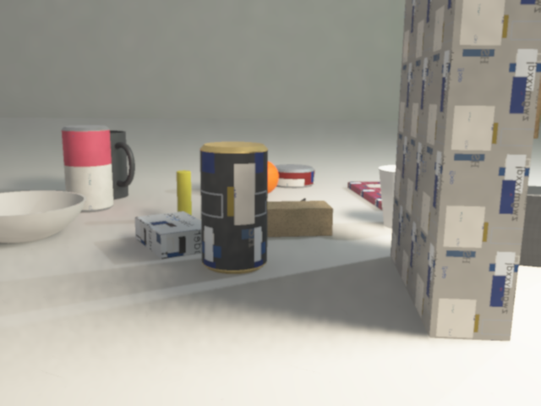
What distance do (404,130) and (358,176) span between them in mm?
625

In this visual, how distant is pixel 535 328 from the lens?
388 millimetres

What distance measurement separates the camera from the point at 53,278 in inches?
19.01

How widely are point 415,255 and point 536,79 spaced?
0.164 m

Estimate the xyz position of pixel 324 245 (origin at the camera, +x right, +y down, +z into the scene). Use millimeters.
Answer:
(62, 49, 597)

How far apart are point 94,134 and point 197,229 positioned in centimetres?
27.3

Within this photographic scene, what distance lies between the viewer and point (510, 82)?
332mm

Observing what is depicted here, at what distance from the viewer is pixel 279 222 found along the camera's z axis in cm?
62.7

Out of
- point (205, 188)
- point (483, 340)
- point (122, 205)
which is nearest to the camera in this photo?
point (483, 340)

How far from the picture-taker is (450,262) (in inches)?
14.11

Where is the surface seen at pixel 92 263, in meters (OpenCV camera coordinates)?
(-0.181, 0.061, 0.527)

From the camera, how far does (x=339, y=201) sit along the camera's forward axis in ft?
2.776

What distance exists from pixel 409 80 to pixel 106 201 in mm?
479

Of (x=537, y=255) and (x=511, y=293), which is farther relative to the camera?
(x=537, y=255)

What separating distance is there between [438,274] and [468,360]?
59 mm

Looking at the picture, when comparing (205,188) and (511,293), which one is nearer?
(511,293)

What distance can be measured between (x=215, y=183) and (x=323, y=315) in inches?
6.24

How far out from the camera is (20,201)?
68.3 centimetres

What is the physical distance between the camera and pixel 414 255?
1.414ft

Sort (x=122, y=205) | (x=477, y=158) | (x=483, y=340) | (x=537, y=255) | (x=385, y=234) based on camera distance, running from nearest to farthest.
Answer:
(x=477, y=158)
(x=483, y=340)
(x=537, y=255)
(x=385, y=234)
(x=122, y=205)

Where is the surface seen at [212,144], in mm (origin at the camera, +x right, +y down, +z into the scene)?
(-56, -57, 502)

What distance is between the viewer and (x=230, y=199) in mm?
480
